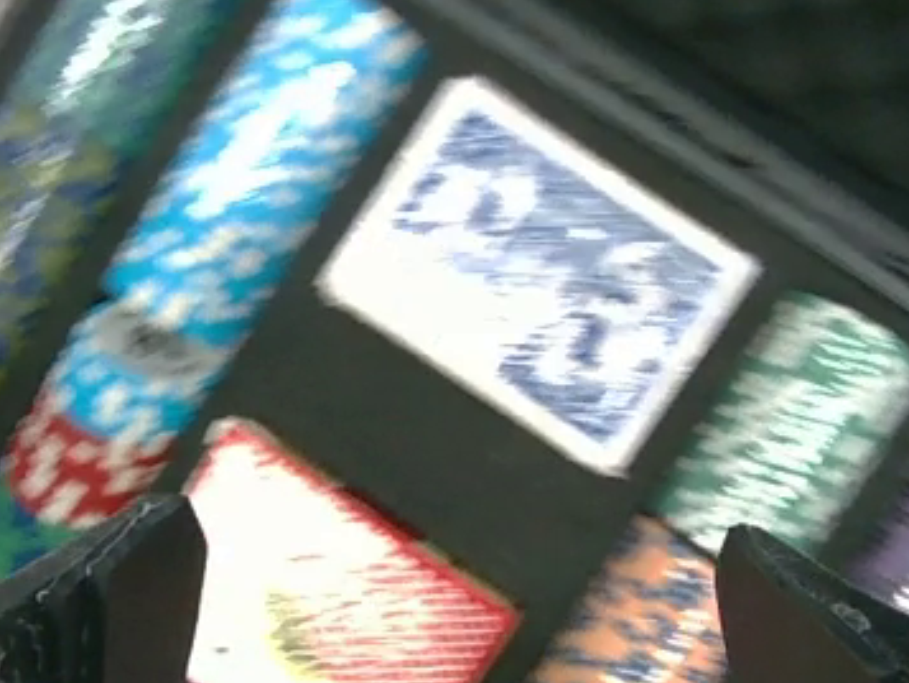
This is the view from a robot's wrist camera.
How distant is the red-and-white chip seen at (339,633) from the gripper fingertips? Use inches. Round it. Roughly 5 inches
